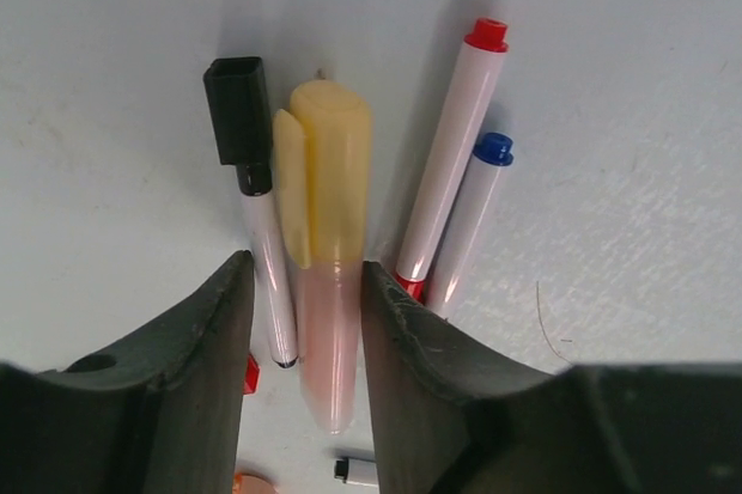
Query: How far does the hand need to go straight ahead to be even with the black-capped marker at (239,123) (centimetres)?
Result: 1.1cm
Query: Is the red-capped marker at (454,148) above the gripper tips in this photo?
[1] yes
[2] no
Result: [1] yes
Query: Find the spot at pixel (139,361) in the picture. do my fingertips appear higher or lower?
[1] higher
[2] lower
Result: [1] higher
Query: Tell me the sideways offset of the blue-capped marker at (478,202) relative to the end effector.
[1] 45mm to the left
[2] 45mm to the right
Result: [2] 45mm to the right
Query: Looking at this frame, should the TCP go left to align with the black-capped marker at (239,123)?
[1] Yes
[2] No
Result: [1] Yes
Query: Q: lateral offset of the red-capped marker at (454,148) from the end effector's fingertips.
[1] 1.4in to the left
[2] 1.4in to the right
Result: [2] 1.4in to the right
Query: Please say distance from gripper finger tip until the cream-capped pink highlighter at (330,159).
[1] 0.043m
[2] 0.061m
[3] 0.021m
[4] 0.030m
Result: [1] 0.043m
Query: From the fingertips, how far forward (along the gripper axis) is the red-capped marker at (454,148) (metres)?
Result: 0.008m
